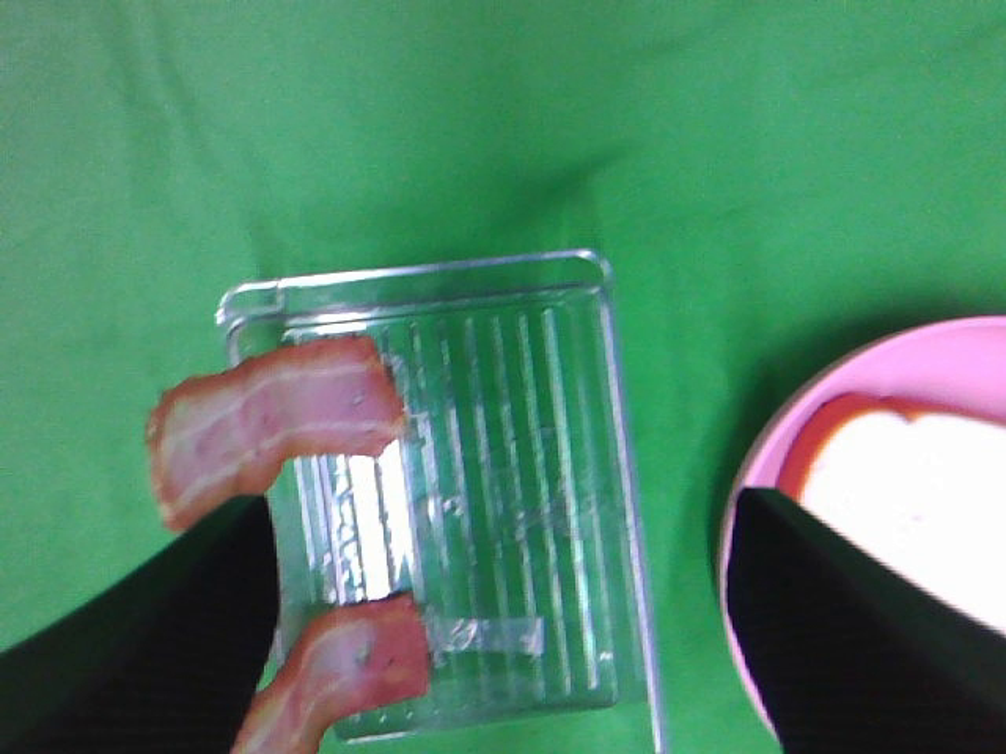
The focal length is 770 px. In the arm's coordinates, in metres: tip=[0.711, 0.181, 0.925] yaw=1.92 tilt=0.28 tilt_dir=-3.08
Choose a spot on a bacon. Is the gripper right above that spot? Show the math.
Bacon: at (225, 431)
Going straight down, the gripper lands at: (451, 375)
Error right in the image: about -0.072 m
Error up in the image: about -0.009 m
Image right, in the arm's axes = (cos(yaw), sin(yaw)) = (cos(1.92), sin(1.92)) = (-0.342, 0.940)
Image up, in the arm's axes = (-sin(yaw), cos(yaw)) = (-0.940, -0.342)
Move = error right * image right + error up * image up = -0.072 * (-0.342, 0.940) + (-0.009) * (-0.940, -0.342) = (0.033, -0.065) m
New position = tip + move = (0.711, 0.181) + (0.033, -0.065) = (0.744, 0.116) m
Distance to move = sqrt(0.033^2 + (-0.065)^2) = 0.073 m
Lined up (within 0.02 m)? 0.073 >= 0.02, so no
